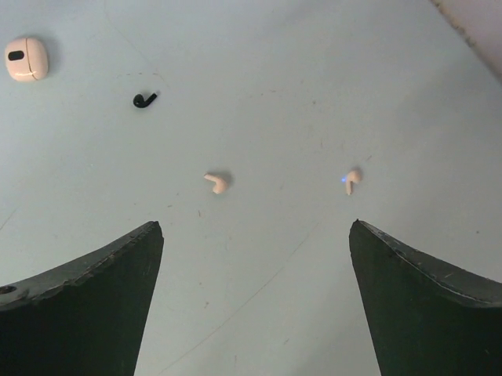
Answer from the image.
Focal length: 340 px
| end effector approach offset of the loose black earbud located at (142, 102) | 10.9 in. |
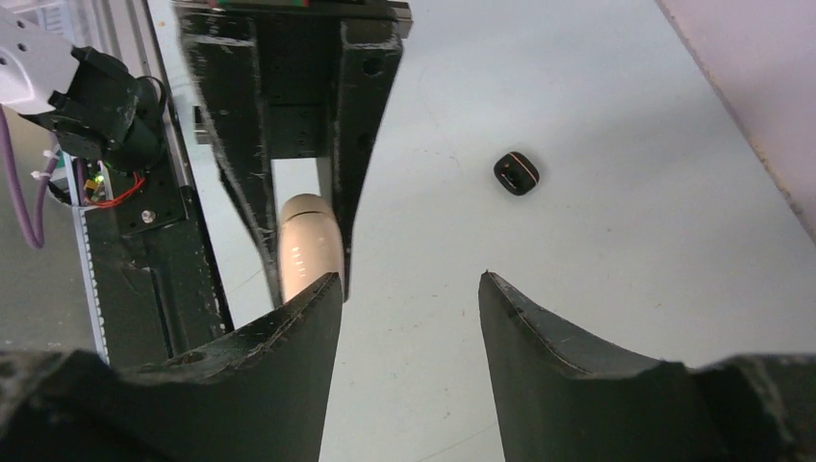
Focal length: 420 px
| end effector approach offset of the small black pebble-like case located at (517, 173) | 11.6 in. |
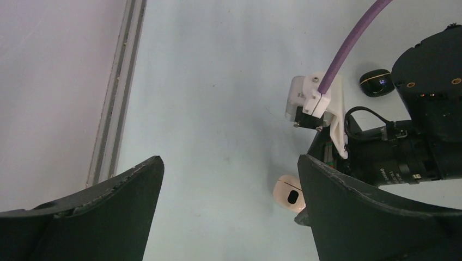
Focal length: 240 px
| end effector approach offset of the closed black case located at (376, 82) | 8.7 in. |
